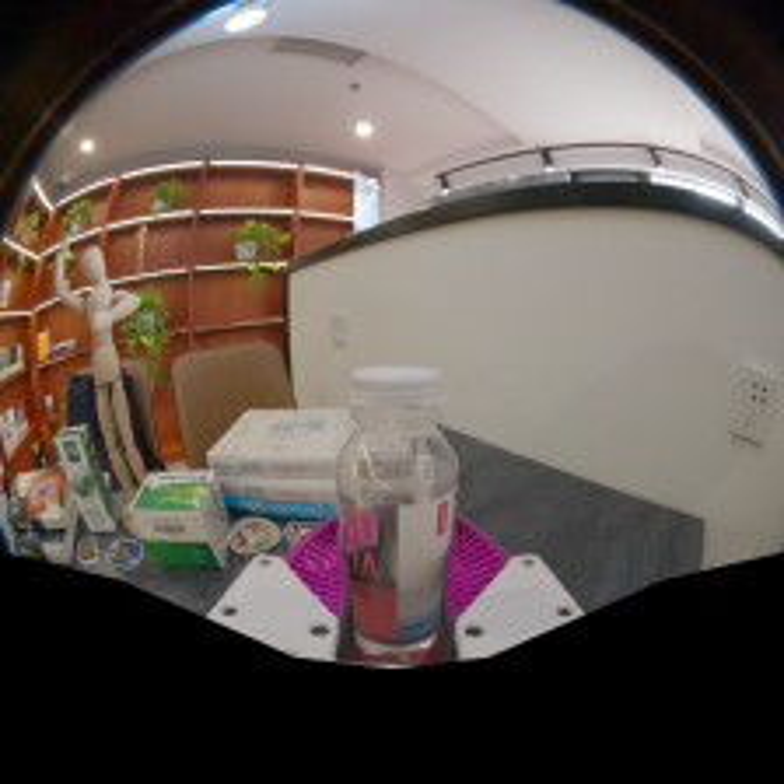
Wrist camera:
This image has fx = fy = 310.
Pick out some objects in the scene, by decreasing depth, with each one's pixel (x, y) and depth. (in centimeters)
green potted plant: [257, 243], 184.3 cm
green potted plant: [148, 327], 155.8 cm
brown chair: [211, 390], 81.2 cm
brown chair: [134, 369], 69.3 cm
green and white box: [260, 442], 32.9 cm
blue book: [246, 505], 30.4 cm
white book: [260, 488], 29.8 cm
round sticker: [250, 533], 27.7 cm
green and white box: [180, 519], 19.7 cm

